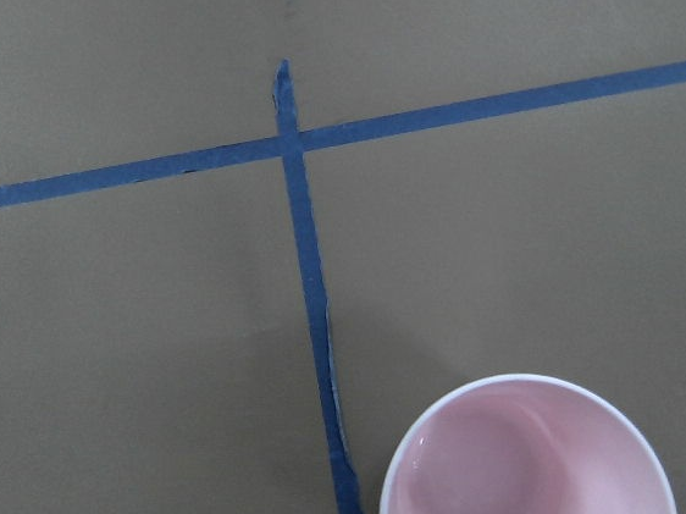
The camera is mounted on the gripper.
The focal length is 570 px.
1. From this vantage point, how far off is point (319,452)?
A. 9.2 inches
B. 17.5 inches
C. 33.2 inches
A
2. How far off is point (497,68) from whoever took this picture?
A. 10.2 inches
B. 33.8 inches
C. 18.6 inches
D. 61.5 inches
A
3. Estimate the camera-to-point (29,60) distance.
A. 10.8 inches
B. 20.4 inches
A
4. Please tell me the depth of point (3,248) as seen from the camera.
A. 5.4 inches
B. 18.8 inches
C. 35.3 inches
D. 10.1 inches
D
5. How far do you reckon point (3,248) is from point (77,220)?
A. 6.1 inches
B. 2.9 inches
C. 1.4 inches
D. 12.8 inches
C
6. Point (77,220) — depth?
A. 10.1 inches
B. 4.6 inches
A
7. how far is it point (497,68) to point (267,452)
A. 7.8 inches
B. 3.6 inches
A
